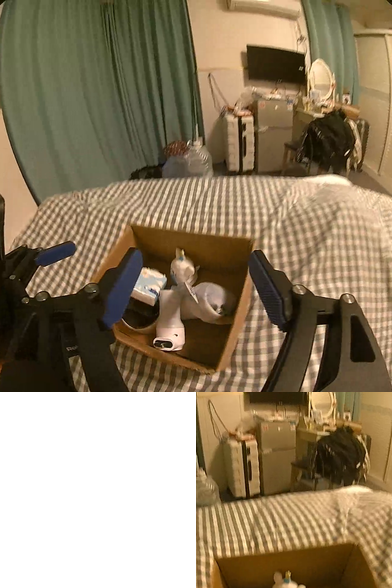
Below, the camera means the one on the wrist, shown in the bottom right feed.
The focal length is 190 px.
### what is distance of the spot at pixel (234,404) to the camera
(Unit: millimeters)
About 1919 mm.

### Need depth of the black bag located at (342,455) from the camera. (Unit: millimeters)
About 1367 mm.

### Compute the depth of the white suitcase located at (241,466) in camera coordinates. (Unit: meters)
About 1.78 m.

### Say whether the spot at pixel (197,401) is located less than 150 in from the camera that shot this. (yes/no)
Yes.

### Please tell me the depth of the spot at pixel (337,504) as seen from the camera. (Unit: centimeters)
About 51 cm.

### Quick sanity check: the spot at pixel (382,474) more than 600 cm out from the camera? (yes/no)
No.

